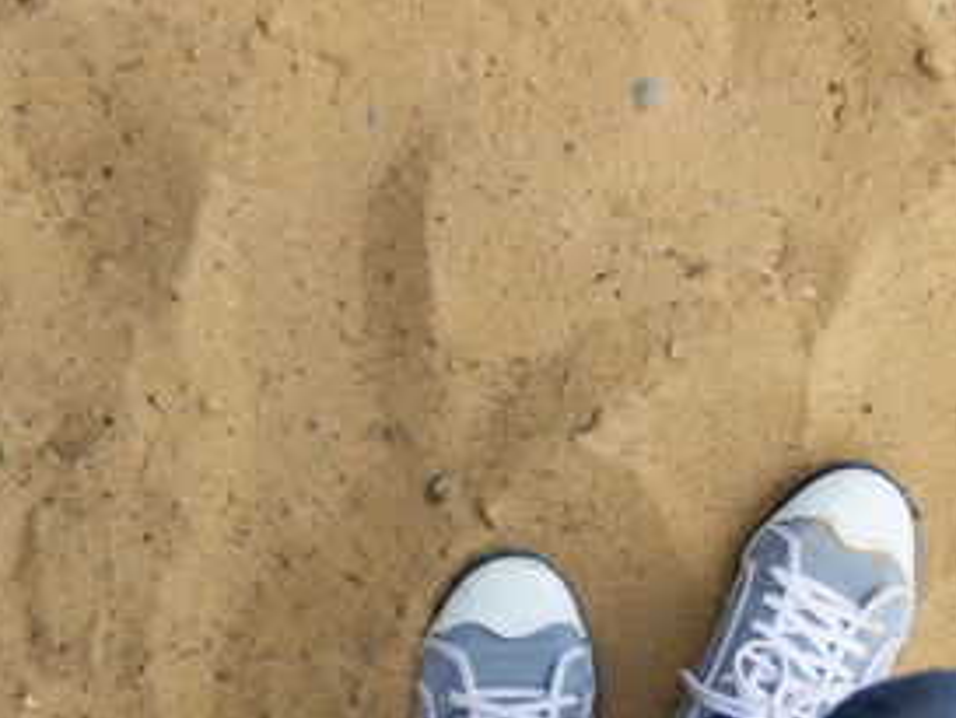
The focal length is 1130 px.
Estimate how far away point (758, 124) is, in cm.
67.0
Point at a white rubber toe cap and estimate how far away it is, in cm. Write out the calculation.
Position in the image: (859, 513)
Opposite edges: (803, 488), (915, 541)
Span in the image = √((915 − 803)² + (541 − 488)²) = 124 px
Actual span ≈ 7.5 cm
Distance = focal length × actual span / span in the image = 1130 × 7.5 / 124 = 68.3 cm
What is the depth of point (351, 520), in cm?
66.9
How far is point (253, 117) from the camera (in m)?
0.648
